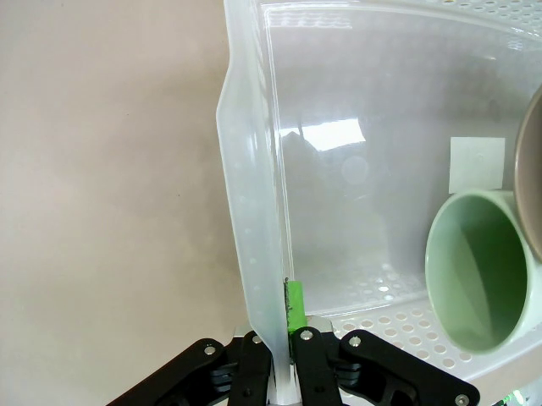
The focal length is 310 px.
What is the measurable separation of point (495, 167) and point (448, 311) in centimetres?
9.9

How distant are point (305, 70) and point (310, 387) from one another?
0.138 meters

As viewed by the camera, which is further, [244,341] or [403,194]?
[403,194]

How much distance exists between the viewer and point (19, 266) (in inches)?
6.95

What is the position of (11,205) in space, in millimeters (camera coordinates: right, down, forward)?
(-183, -2, 161)

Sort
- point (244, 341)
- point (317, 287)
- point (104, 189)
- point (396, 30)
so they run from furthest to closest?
1. point (317, 287)
2. point (104, 189)
3. point (396, 30)
4. point (244, 341)

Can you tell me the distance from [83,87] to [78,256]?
0.108 m

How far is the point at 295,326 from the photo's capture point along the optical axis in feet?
0.357

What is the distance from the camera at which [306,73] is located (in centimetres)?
14.4

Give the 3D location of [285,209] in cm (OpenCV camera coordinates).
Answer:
(0.8, 0.1, 16.7)

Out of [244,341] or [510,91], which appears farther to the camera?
[510,91]

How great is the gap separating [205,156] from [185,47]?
60 millimetres

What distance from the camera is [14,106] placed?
0.140 meters

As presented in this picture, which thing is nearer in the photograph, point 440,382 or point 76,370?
point 440,382

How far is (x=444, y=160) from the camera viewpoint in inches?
6.33

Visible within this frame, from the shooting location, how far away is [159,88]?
0.477 ft

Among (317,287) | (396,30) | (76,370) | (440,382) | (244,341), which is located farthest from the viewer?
(76,370)

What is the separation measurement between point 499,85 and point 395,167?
0.311 feet

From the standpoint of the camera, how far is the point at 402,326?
0.562 feet

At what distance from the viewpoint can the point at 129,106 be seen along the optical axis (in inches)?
5.81

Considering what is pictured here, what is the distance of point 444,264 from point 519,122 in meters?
0.113

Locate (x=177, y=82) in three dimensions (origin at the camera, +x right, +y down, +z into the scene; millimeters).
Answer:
(-48, -65, 145)

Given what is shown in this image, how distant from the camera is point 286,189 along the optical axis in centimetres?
16.3
